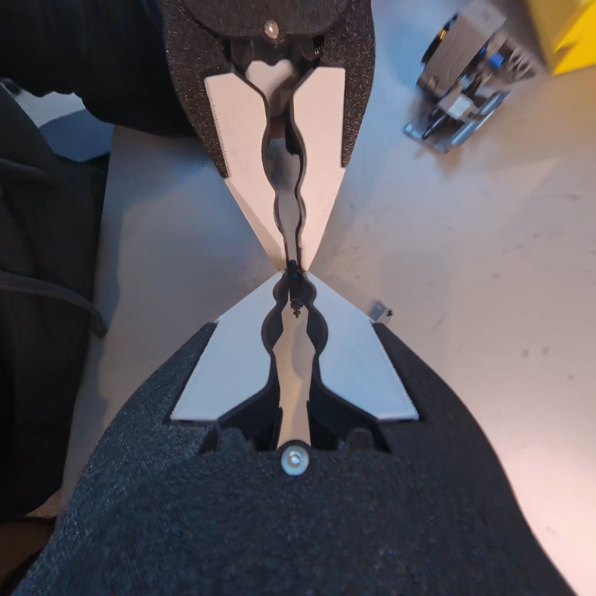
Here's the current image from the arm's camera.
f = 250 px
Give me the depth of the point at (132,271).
Close to 239mm.
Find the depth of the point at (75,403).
It's roughly 224mm from the lens.
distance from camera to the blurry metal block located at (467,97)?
Approximately 192mm.
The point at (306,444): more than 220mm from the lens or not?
Nope
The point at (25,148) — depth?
Around 185mm.
